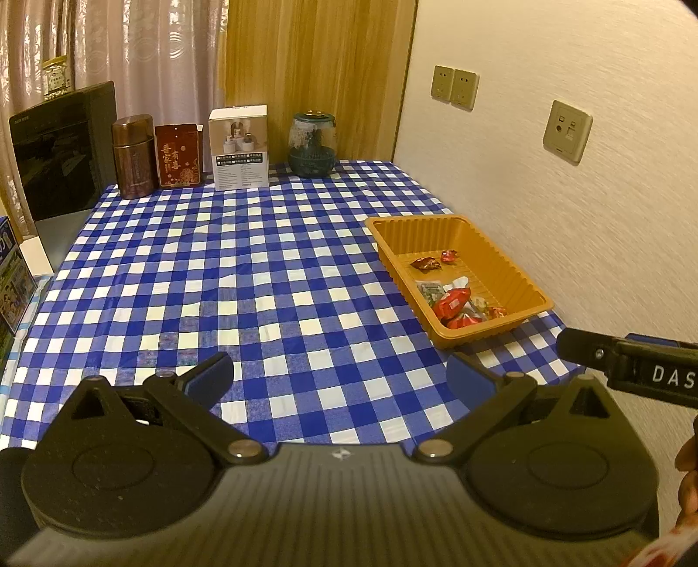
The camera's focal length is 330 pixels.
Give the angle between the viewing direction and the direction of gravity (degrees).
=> 50 degrees
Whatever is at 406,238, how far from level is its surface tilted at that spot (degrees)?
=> 75 degrees
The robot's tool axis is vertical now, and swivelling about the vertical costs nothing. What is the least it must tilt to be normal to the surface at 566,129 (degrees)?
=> 88 degrees
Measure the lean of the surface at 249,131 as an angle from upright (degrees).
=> 1 degree
